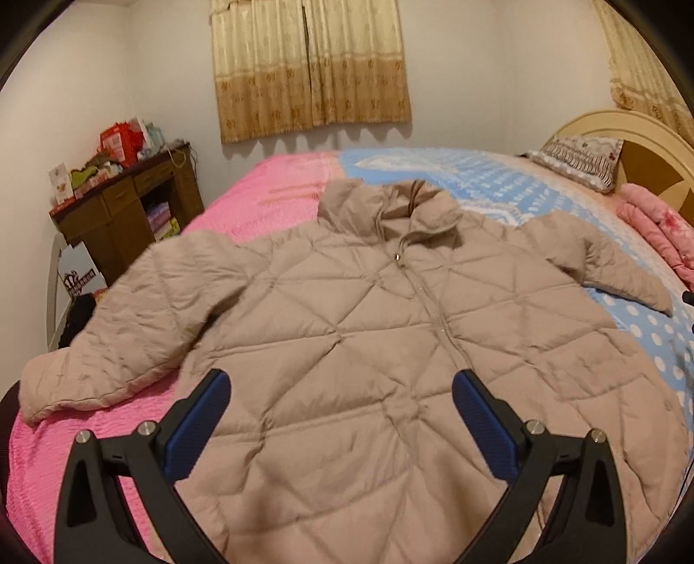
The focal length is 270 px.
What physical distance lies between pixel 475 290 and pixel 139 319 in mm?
343

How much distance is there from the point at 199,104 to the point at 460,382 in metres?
2.298

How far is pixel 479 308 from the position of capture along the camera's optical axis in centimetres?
22.7

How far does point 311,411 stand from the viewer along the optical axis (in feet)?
0.530

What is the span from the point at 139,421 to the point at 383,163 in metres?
0.896

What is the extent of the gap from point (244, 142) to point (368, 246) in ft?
6.260

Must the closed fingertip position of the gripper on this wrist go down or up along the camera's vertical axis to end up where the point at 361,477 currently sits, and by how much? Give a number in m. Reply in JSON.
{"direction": "down", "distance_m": 0.069}

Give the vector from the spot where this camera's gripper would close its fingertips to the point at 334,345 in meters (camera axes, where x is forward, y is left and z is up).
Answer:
(0.078, 0.004, -0.005)

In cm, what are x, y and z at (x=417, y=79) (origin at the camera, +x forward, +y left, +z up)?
(140.1, -57.0, 157.3)

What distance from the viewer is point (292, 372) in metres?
0.187

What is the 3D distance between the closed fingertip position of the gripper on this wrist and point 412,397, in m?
0.068

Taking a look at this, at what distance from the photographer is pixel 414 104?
5.041 feet

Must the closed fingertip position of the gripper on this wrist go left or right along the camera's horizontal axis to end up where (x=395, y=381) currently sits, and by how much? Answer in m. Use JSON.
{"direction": "right", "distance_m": 0.040}

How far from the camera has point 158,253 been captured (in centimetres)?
24.1

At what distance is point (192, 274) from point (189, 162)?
198.3 cm

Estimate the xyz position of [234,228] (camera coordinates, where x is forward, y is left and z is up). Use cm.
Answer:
(45.7, 19.4, 12.3)

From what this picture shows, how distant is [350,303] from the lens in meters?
0.248

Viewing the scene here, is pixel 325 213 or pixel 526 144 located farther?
pixel 526 144

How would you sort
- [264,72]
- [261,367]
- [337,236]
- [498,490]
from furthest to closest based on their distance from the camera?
[264,72] > [337,236] > [261,367] > [498,490]

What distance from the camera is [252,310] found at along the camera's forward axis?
0.771 feet

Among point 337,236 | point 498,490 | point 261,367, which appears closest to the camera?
point 498,490

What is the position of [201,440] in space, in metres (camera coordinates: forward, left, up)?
(0.075, 0.049, -0.051)

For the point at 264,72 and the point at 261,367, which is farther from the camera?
the point at 264,72

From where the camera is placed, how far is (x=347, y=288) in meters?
0.266

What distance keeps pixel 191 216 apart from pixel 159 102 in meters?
1.092

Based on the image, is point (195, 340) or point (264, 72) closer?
point (195, 340)

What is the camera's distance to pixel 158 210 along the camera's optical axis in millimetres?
1405
